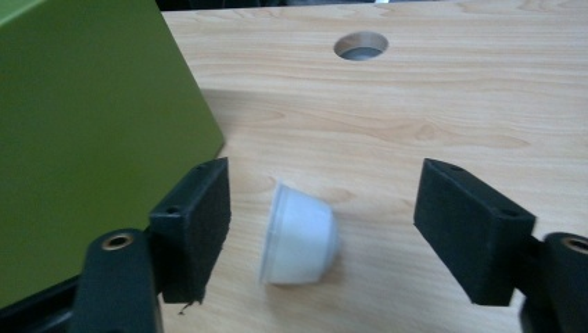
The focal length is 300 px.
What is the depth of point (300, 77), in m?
0.27
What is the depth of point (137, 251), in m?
0.06
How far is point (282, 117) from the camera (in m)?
0.24
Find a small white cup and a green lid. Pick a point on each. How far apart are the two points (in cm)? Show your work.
Small white cup: at (300, 235), depth ≈ 12.9 cm
Green lid: at (90, 139), depth ≈ 13.1 cm
Difference across the image ≈ 10.0 cm
Depth difference = 13.1 − 12.9 = 0.2 cm
Total distance = √(difference across the image² + depth difference²) = √(10.0² + 0.2²) = 10.0 cm
